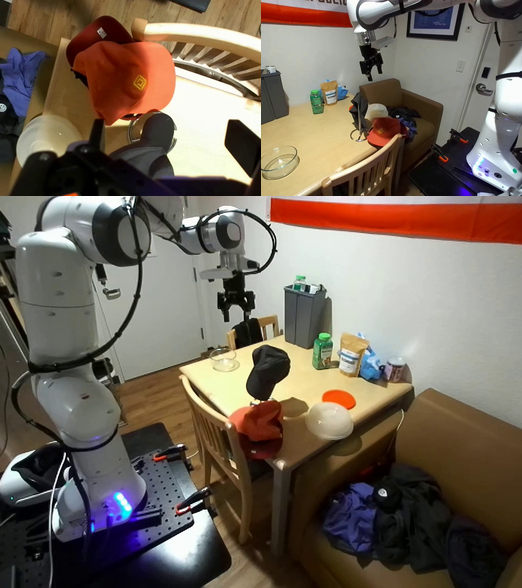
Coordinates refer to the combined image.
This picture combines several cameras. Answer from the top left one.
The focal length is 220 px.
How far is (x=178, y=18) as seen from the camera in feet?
4.29

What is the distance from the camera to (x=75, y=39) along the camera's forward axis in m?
0.58

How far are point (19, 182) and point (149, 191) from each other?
5.3cm

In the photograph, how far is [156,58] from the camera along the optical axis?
55.0 centimetres

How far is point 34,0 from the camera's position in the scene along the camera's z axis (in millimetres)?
1405

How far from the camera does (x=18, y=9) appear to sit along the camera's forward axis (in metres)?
1.42

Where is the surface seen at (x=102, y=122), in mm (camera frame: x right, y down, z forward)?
(-18, 16, 145)

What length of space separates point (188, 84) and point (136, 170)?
20.63 inches

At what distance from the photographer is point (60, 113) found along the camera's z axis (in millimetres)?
640

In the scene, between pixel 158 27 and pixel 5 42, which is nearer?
pixel 158 27

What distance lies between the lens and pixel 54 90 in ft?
2.08

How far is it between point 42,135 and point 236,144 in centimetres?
56.7

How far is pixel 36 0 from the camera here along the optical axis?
1403mm

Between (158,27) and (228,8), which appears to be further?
(228,8)

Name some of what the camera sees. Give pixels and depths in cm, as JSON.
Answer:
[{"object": "wooden chair", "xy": [219, 34], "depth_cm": 46.1}]

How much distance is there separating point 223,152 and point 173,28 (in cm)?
34.9

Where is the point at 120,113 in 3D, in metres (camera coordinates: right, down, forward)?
(-0.024, 0.037, 0.520)

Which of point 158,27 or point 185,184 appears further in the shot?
point 158,27
